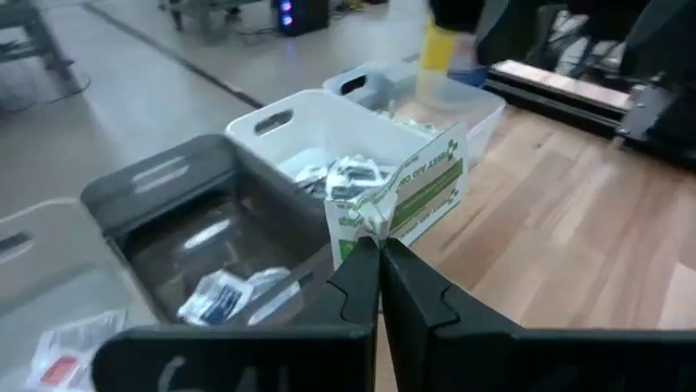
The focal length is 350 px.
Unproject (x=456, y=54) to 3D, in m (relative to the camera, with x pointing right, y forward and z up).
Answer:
(0.152, 0.501, 0.205)

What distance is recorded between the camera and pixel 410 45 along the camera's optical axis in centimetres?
324.6

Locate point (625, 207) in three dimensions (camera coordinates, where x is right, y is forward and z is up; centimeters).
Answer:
(31.9, 40.3, -1.0)

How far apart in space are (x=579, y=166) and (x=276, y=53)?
2.952 meters

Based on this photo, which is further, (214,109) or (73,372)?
(214,109)

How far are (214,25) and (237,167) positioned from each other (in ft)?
12.192

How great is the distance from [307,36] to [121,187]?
3403 mm

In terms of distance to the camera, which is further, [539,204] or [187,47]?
[187,47]

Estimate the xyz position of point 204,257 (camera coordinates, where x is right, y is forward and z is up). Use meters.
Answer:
(-0.140, 0.339, -0.057)

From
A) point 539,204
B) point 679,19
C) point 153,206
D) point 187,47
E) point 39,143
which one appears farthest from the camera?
point 187,47

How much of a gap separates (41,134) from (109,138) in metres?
0.411

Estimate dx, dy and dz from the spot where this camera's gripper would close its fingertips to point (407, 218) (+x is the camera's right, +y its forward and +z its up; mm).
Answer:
(8, 2, 13)

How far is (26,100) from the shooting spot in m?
2.260

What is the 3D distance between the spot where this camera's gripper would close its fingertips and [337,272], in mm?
32

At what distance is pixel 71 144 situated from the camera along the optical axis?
76.69 inches

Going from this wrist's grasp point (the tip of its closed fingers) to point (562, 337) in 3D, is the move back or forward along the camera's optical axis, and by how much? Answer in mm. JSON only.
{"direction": "back", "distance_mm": 74}

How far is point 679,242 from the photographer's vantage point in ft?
1.197

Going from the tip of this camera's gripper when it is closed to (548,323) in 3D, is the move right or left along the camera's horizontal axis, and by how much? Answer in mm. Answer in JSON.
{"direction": "right", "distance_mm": 158}

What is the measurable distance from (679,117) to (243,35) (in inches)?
138.50

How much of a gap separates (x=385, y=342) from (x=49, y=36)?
9.790 ft

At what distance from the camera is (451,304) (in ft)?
0.218

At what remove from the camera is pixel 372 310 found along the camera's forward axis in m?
0.064

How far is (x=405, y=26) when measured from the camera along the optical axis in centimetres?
364.6

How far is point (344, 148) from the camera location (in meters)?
0.445

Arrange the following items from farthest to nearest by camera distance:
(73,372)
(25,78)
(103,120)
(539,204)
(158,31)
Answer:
(158,31), (25,78), (103,120), (539,204), (73,372)

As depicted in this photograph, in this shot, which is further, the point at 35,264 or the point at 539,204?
the point at 539,204

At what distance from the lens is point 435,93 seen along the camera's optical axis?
515 millimetres
